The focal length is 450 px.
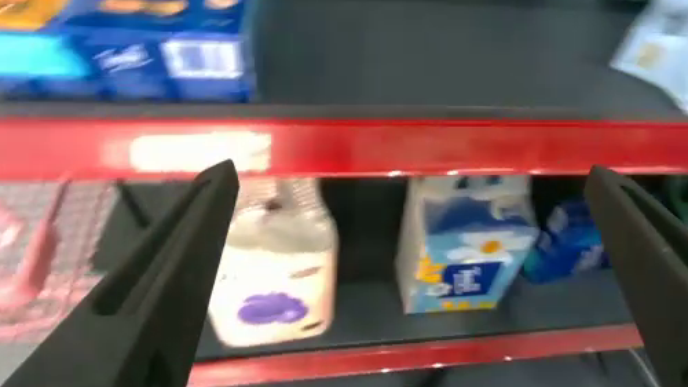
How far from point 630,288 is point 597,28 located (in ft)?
1.196

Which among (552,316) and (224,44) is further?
(552,316)

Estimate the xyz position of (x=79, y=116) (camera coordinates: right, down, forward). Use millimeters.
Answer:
(-164, -48, 295)

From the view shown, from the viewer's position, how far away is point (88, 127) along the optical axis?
0.295 meters

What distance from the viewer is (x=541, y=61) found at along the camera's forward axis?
349mm

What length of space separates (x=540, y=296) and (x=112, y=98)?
62.2 centimetres

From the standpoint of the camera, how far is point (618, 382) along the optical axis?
3.173 feet

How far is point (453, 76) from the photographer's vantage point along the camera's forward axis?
33.1 centimetres

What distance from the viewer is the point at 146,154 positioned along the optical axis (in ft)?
0.994

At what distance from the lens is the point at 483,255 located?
0.539 meters

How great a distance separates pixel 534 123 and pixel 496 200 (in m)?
0.235

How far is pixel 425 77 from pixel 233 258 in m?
0.297

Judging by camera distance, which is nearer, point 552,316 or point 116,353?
point 116,353

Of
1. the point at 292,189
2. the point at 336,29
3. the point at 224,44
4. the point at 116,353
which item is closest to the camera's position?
the point at 116,353

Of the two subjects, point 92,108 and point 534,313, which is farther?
point 534,313

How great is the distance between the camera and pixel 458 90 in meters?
0.320

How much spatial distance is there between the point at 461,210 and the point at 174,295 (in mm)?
461

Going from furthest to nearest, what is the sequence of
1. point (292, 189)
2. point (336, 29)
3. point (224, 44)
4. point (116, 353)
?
point (292, 189) > point (336, 29) > point (224, 44) > point (116, 353)

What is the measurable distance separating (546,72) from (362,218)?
17.89 inches

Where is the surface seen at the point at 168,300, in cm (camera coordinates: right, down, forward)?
(-3.3, 2.0, 8.9)

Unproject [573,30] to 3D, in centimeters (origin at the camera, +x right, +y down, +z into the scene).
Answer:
(19.8, -14.1, 38.0)

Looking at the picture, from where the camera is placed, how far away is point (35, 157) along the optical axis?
0.995ft

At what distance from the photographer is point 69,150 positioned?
301mm
